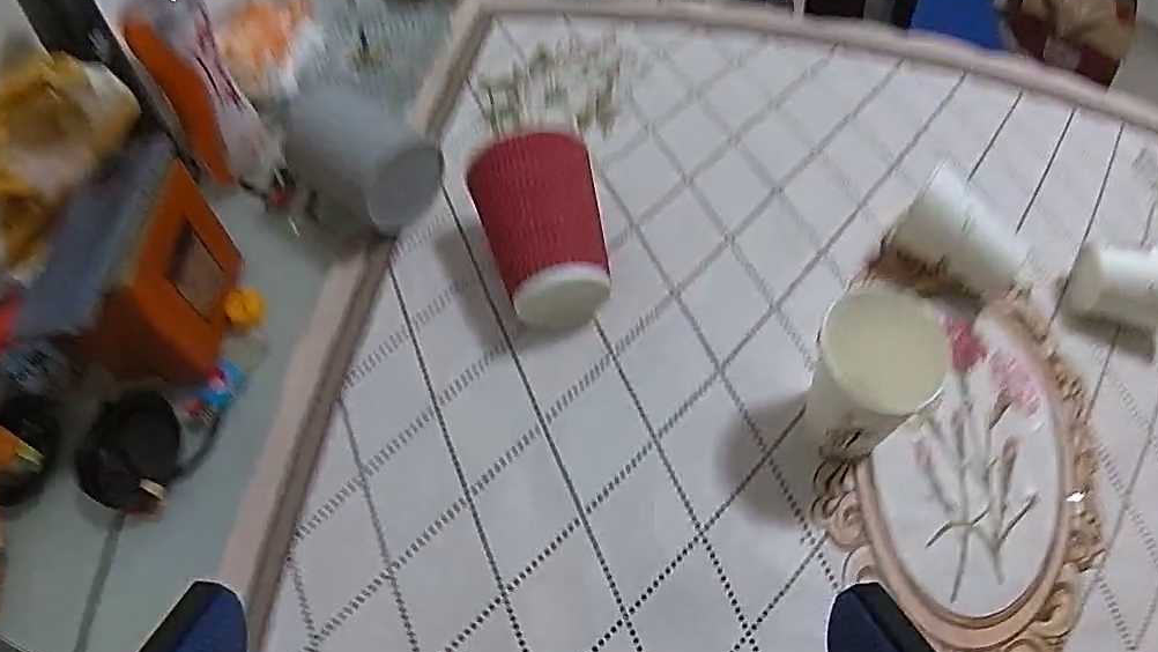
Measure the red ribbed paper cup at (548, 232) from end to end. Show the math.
Physical size ≈ 12.7 cm
Edges: (516, 136), (579, 324)
Size in pixels = sqrt((579 - 516)^2 + (324 - 136)^2) = 198 px
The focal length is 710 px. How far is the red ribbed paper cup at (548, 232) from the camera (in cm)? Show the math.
Distance = focal length * physical size / size in pixels = 710 * 12.7 / 198 = 45.5 cm
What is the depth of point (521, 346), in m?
0.459
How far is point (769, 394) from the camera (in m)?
0.424
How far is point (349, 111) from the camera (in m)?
0.477
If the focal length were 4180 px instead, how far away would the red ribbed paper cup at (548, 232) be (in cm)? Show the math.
Distance = focal length * physical size / size in pixels = 4180 * 12.7 / 198 = 268.1 cm
